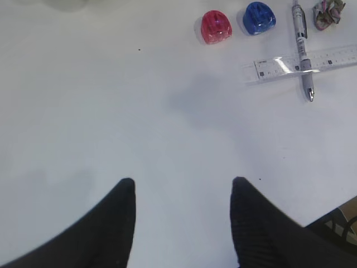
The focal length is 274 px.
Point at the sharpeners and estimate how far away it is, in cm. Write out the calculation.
Location: (216, 27)
Endpoints: (209, 11), (220, 41)
Apparent size = √((220 − 209)² + (41 − 11)²) = 32 px
True size ≈ 4.2 cm
Distance from the camera = focal length × true size ÷ apparent size = 274 × 4.2 ÷ 32 = 36.0 cm
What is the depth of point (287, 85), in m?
0.359
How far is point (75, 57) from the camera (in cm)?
36.1
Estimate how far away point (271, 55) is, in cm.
37.0
